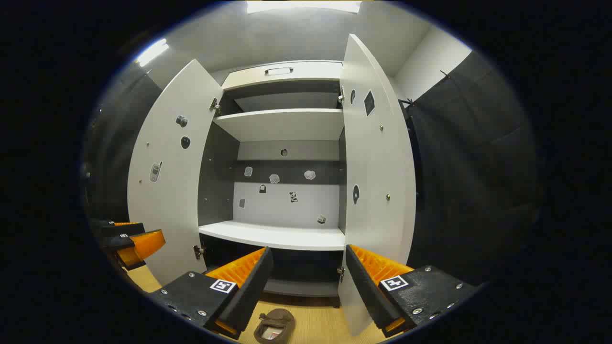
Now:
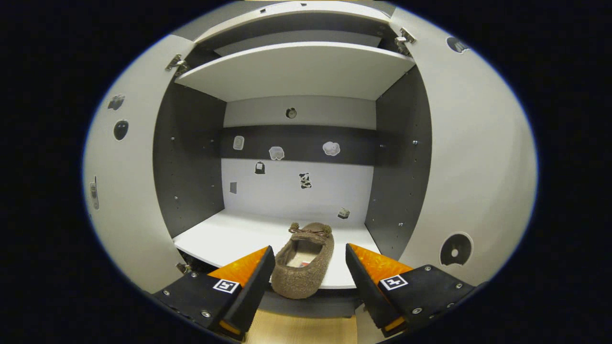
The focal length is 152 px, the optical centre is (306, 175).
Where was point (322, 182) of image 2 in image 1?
[305, 198]
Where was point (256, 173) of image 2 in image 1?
[259, 192]
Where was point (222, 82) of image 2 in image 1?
[239, 129]
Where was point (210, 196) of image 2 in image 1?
[225, 207]
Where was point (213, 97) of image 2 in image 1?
[233, 137]
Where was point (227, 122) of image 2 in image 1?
[240, 157]
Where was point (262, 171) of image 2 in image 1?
[264, 191]
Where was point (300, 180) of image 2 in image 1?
[289, 197]
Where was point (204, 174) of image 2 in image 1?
[224, 189]
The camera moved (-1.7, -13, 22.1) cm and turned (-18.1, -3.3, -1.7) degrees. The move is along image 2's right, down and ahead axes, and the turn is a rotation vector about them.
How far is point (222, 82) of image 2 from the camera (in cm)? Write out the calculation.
Same point in image 1: (239, 129)
Lens distortion: too large to triangulate
Estimated depth ≈ 26.3 cm
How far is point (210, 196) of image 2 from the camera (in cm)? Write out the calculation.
Same point in image 1: (225, 207)
Lens distortion: too large to triangulate
Estimated depth ≈ 42.7 cm
